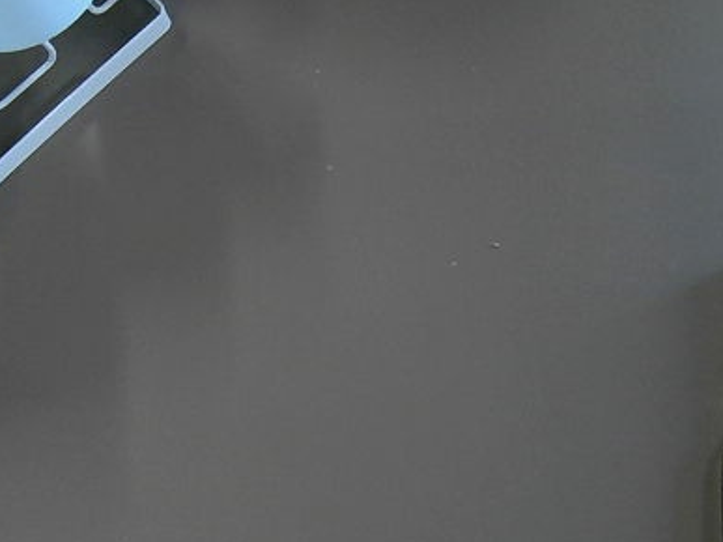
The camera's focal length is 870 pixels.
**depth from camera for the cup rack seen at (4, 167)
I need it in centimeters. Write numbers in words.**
Forty-three centimetres.

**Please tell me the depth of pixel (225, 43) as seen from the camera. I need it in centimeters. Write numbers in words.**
Forty-five centimetres.

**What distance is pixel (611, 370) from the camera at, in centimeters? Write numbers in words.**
Forty centimetres.

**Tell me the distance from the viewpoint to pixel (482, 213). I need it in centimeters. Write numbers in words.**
Forty-two centimetres.

